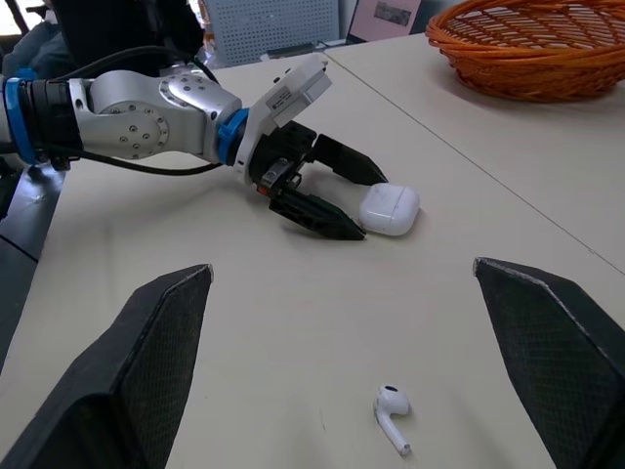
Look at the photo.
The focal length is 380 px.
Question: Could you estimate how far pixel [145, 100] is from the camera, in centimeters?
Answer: Approx. 28.7 cm

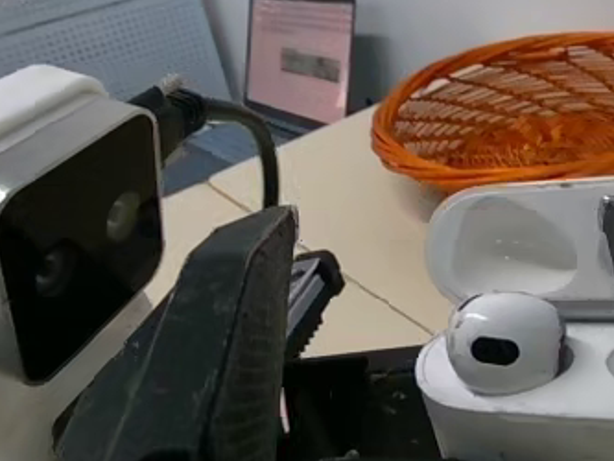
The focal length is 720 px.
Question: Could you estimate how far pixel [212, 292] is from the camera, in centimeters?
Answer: Approx. 7.5 cm

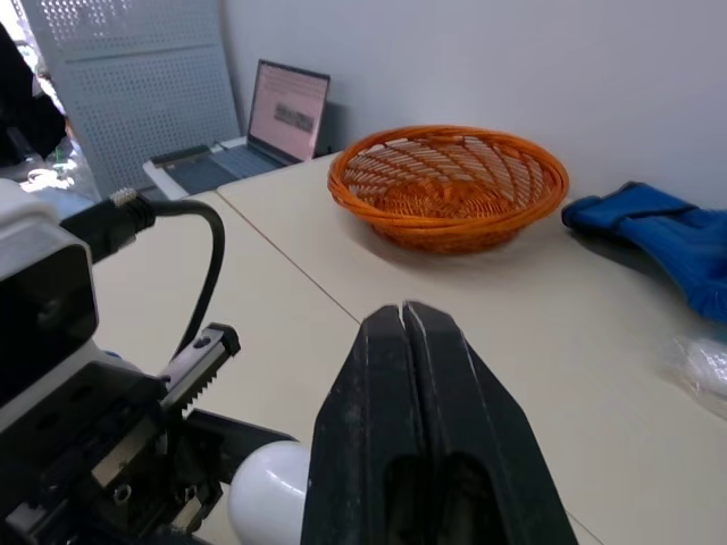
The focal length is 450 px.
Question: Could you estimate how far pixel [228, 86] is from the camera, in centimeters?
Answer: Approx. 141.4 cm

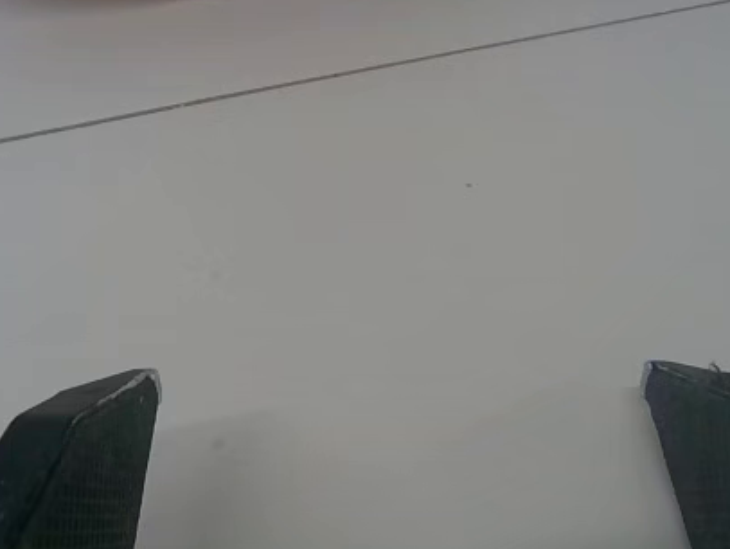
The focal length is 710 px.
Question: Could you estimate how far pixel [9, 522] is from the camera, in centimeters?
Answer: Approx. 6.0 cm

